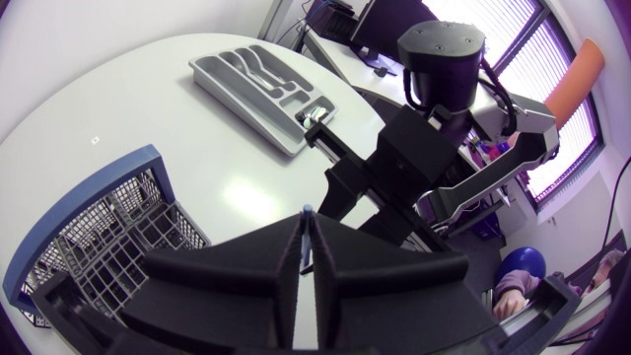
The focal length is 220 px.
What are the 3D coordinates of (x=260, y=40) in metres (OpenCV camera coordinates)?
(-0.188, -0.498, 0.821)

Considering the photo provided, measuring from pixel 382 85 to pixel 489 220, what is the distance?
2.244m

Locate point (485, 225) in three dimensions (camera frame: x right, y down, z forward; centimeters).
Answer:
(205.8, 74.0, 187.3)

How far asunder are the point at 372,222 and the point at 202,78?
51.0 cm

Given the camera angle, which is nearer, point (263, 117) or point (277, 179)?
point (277, 179)

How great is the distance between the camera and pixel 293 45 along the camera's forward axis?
1431mm

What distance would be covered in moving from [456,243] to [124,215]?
95.55 inches

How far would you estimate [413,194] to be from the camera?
148 millimetres

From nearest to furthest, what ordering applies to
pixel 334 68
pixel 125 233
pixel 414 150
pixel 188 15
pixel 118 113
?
pixel 414 150 < pixel 125 233 < pixel 118 113 < pixel 188 15 < pixel 334 68

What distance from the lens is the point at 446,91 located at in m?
0.129

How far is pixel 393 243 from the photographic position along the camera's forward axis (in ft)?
0.467

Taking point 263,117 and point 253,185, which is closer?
point 253,185

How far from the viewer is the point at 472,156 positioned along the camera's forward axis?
1262 mm

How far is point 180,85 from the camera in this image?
1.577 feet

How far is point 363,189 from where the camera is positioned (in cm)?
16.2

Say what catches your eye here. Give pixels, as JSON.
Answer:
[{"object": "tray", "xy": [262, 84]}]

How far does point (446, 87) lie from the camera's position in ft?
0.416

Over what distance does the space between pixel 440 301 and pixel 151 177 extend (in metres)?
0.273
